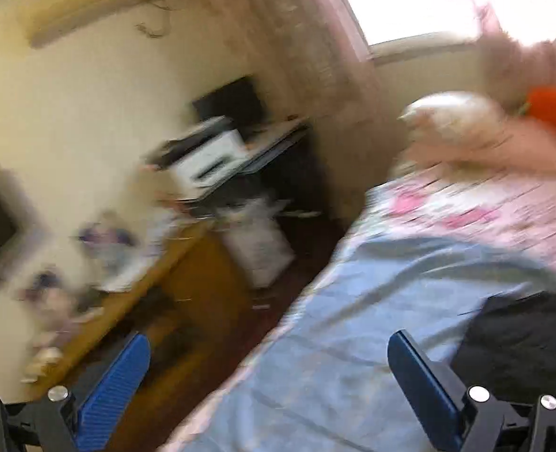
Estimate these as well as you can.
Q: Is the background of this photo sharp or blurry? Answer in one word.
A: Blurry
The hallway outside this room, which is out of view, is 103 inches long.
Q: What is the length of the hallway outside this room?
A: The hallway is 103 inches long.
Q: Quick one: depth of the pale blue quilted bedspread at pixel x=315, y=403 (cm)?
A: The pale blue quilted bedspread at pixel x=315, y=403 sits about 48.5 centimetres away.
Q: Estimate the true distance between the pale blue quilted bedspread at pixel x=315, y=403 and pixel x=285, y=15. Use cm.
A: approx 158.2 centimetres
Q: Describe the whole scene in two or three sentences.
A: This is a bedroom seen at a tilt, with a bed on the right that has a light blue cover, floral bedding and a dark item lying on it. Wooden and dark furniture with various things on top stands along the wall on the left, and a bright window is at the top right. Two blue gripper fingers reach in at the bottom of the view.
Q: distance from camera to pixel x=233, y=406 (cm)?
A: Pixel x=233, y=406 sits about 54.4 centimetres away.
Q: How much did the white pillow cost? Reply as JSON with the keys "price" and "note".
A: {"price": null, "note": "The photo can't show what the pillow cost."}
